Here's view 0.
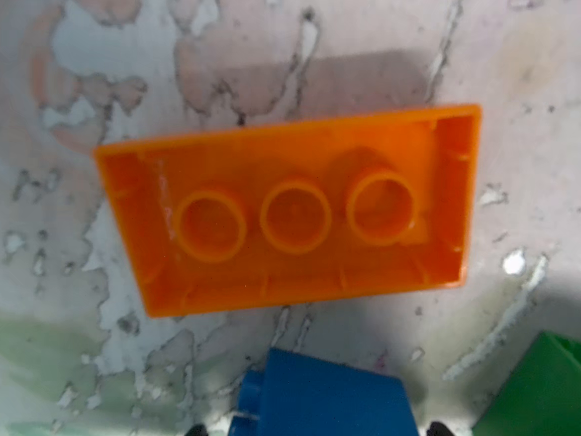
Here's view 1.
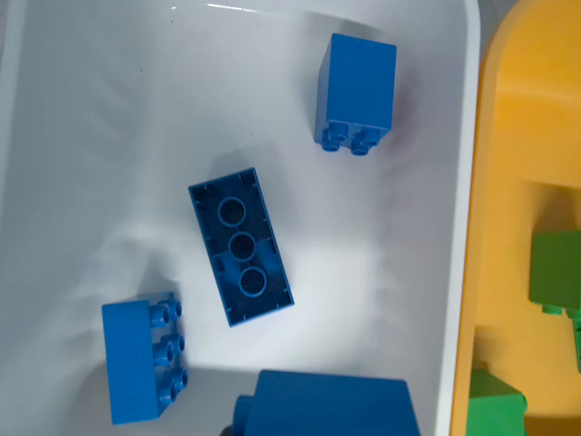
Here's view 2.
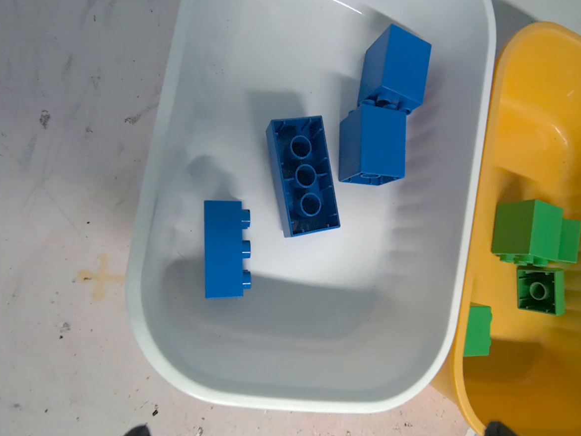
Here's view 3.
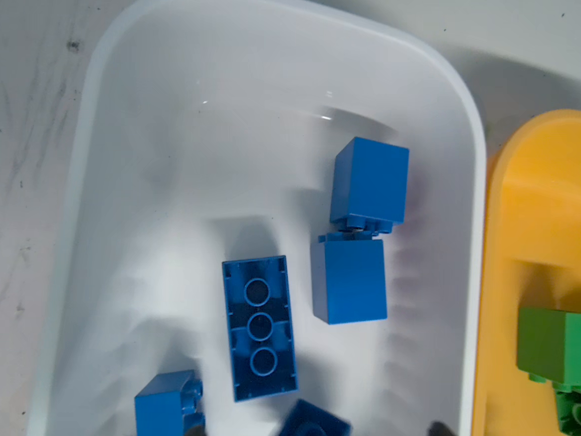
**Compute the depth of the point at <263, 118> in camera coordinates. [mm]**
about 196 millimetres

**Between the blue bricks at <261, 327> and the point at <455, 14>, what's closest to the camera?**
the blue bricks at <261, 327>

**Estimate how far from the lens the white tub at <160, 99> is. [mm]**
about 168 millimetres

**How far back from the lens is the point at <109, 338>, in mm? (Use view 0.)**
about 84 millimetres

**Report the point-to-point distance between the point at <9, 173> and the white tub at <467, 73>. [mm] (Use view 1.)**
about 162 millimetres

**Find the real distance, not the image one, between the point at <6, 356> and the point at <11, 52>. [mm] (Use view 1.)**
about 94 millimetres

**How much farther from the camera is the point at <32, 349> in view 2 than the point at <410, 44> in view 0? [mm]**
122 millimetres

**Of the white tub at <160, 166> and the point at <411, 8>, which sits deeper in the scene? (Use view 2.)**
the point at <411, 8>

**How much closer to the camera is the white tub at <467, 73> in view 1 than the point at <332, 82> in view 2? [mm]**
105 millimetres

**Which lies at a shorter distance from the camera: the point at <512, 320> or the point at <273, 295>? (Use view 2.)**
the point at <273, 295>

